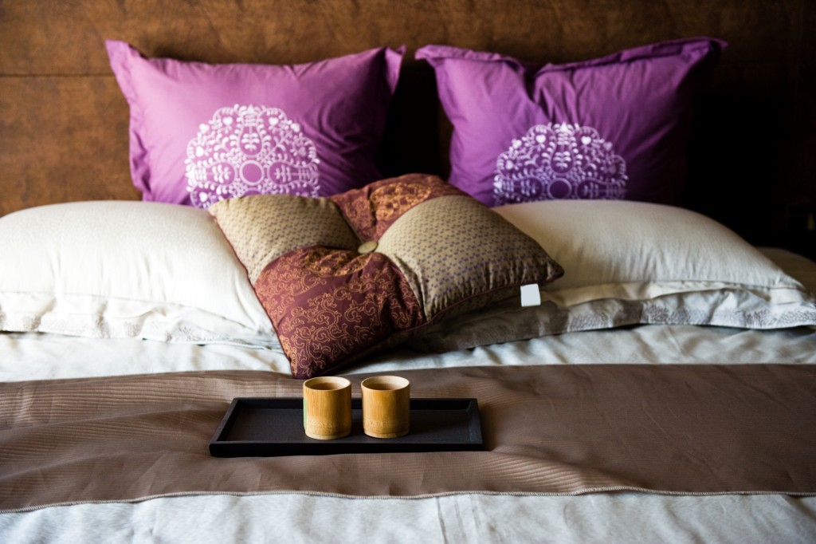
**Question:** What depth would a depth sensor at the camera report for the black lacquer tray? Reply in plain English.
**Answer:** 4.6 ft.

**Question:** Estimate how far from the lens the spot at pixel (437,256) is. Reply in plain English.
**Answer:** I'd estimate 5.5 ft.

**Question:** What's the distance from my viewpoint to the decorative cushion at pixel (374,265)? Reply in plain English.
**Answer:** About 5.6 ft.

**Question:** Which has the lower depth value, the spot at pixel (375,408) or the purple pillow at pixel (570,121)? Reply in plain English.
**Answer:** Should be the spot at pixel (375,408).

